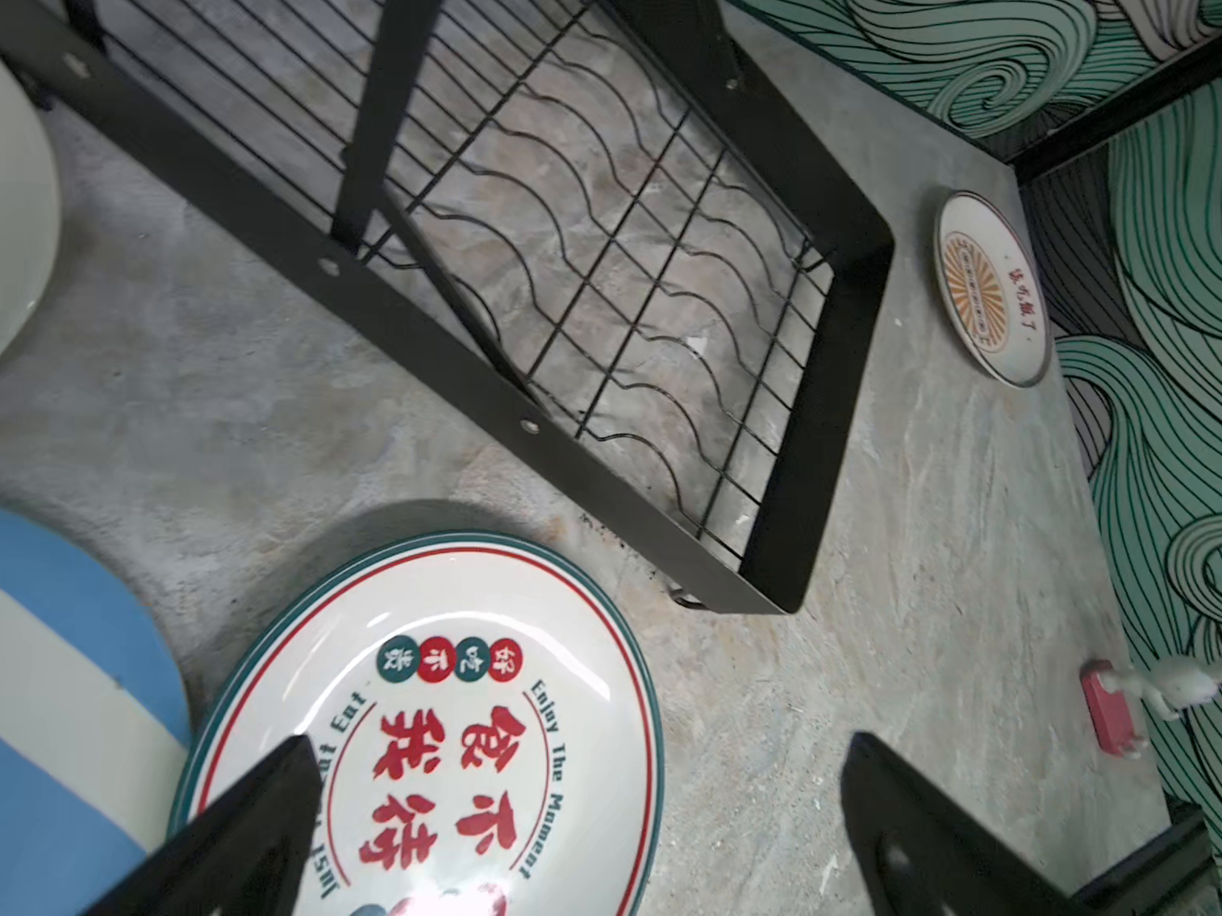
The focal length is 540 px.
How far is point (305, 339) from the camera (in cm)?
25.0
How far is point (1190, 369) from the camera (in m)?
0.597
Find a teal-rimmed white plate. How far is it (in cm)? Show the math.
Pixel: (454, 665)
Endpoints: (206, 724), (659, 724)
Apparent size = 659 − 206 = 453 px
Actual size ≈ 19.0 cm
Depth = focal length × actual size / apparent size = 540 × 19.0 / 453 = 22.6 cm
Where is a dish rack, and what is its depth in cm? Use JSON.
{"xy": [491, 138], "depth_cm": 29.9}
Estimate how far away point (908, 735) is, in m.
0.386
